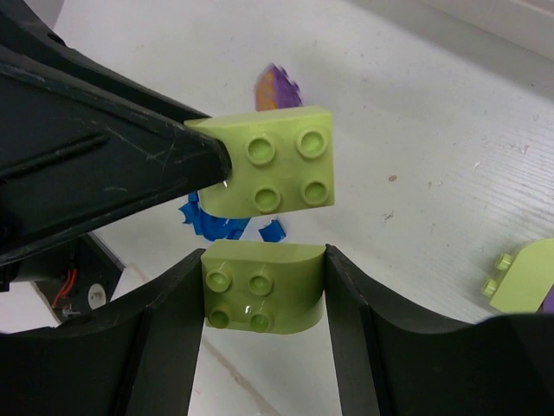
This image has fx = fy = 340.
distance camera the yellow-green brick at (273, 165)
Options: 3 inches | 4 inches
4 inches
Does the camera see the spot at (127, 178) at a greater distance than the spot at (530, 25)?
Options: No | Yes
No
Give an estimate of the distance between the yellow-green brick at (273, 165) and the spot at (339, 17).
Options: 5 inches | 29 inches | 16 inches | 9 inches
9 inches
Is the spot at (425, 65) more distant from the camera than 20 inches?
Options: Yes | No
No
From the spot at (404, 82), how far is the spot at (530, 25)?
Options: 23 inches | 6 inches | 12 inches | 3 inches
3 inches
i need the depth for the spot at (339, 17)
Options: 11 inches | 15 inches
11 inches
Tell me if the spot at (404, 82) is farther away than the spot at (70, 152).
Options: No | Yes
Yes
